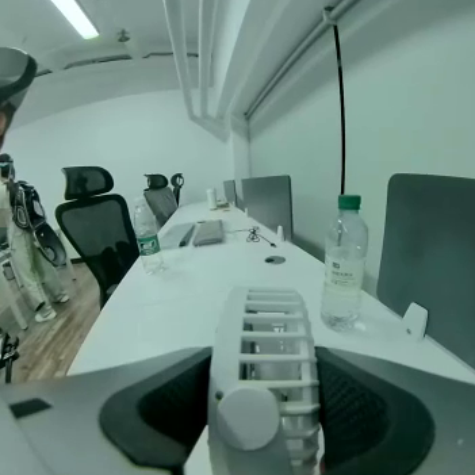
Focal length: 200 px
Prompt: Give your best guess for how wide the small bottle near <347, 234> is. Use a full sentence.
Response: To fit around the small bottle near <347, 234>, the fingers should spread 5.9 cm.

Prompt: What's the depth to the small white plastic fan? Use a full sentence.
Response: The scene depth at the small white plastic fan is 6.8 cm.

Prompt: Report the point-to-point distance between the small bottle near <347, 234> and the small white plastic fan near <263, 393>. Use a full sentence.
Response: Between the small bottle near <347, 234> and the small white plastic fan near <263, 393>, the distance is 24.8 cm.

